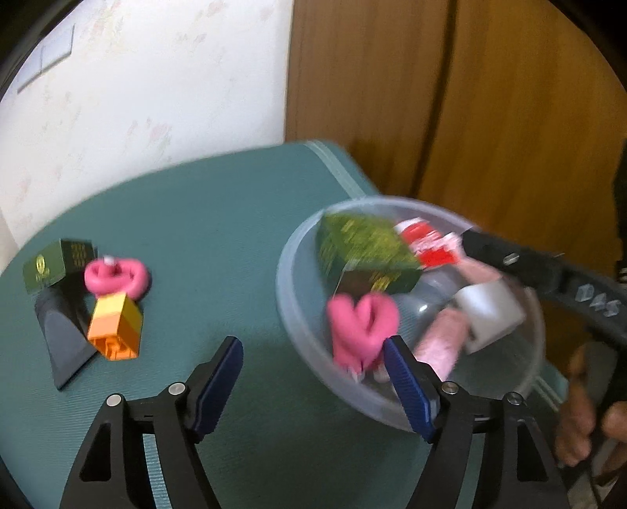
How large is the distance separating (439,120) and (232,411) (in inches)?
12.97

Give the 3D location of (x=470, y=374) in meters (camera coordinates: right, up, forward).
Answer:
(0.117, -0.076, 0.144)

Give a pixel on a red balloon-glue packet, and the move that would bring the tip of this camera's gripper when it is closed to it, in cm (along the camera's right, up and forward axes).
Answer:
[431, 243], offset (10.4, 6.2, 6.7)

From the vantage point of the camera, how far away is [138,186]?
0.226 m

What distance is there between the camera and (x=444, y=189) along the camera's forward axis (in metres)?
0.240

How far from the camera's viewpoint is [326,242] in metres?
0.182

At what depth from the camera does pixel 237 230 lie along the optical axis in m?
0.222

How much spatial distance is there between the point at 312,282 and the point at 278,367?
6.4 cm

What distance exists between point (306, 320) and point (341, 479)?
0.101 meters

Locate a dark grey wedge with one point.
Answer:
(65, 337)

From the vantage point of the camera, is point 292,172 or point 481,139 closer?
point 481,139

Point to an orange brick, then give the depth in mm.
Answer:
[116,325], 119 mm

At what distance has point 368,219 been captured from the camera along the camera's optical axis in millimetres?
195

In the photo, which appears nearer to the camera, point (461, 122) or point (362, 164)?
point (461, 122)

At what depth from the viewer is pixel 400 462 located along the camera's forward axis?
4.29 inches

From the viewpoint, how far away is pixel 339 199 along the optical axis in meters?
0.270

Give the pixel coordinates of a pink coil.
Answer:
[118,276]

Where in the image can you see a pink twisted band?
(363, 329)

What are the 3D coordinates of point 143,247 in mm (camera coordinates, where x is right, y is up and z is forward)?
(-170, 26, 194)

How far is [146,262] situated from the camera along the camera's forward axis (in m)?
0.187

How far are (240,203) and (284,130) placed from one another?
404 millimetres

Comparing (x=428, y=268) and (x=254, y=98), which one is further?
(x=254, y=98)

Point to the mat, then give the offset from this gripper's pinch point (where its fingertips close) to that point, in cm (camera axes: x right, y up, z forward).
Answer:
(220, 219), offset (-9.6, 8.9, 9.5)
